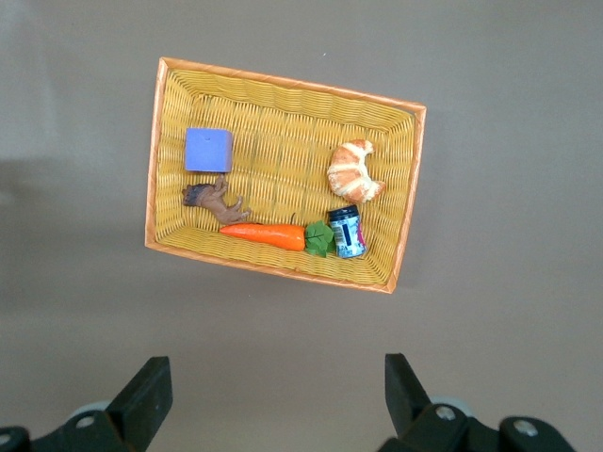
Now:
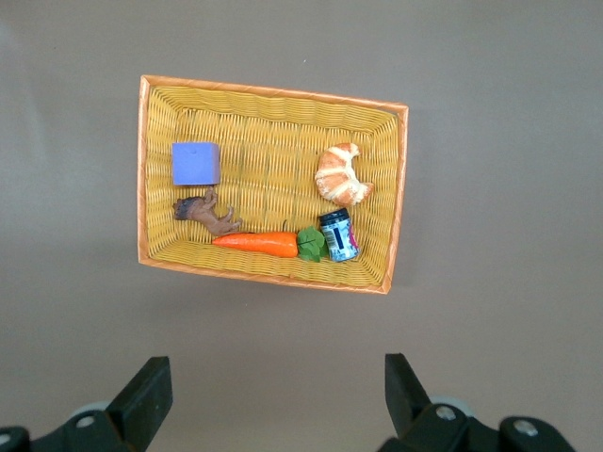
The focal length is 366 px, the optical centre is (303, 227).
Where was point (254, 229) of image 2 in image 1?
[262, 220]
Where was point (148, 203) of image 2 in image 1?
[158, 187]
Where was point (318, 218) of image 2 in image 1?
[328, 214]
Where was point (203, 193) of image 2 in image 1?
[213, 180]
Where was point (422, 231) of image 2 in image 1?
[430, 233]
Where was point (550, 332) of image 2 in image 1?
[550, 342]
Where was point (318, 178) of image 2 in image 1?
[331, 173]
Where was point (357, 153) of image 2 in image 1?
[371, 150]
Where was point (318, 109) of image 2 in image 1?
[336, 104]
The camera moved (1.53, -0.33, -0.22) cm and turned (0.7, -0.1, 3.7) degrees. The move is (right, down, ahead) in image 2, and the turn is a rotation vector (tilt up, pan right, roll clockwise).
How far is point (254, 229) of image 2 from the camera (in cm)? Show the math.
Match in image 1: (262, 220)
Lens distortion: small
Corrected for the turn = (262, 220) rotated by (-0.7, 0.1, -3.7) degrees = (262, 227)
Parallax in x = 262 - 254 = 8 px, too small to triangulate
Depth: about 61.3 cm
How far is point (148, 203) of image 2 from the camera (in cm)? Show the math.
Match in image 1: (158, 187)
Lens distortion: small
Corrected for the turn = (158, 187) rotated by (-0.7, 0.1, -3.7) degrees = (157, 201)
Parallax in x = 157 - 148 = 9 px, too small to triangulate
Depth: about 55.7 cm
